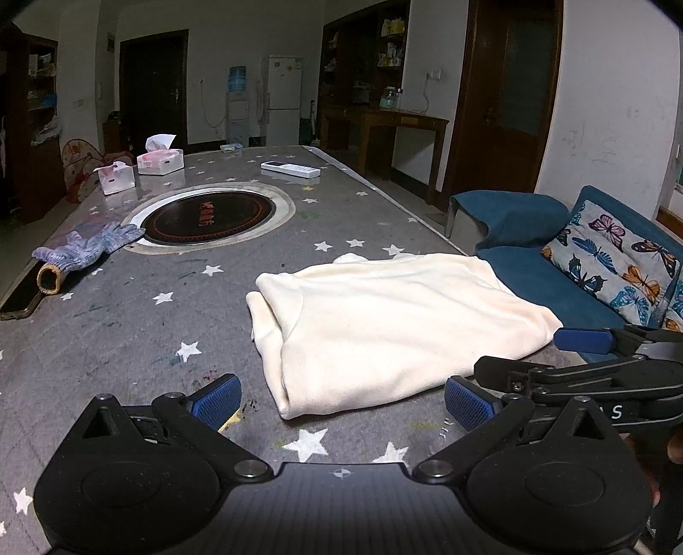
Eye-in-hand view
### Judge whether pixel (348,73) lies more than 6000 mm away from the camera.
No

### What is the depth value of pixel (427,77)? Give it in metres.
Pixel (427,77) sits about 2.206 m away.

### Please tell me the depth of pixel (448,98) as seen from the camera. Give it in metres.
It's roughly 2.091 m from the lens.

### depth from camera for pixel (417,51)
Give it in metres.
I'd say 2.198 m.

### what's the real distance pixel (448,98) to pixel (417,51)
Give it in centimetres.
Estimated: 69.7 cm.

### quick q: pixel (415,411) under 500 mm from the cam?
Yes

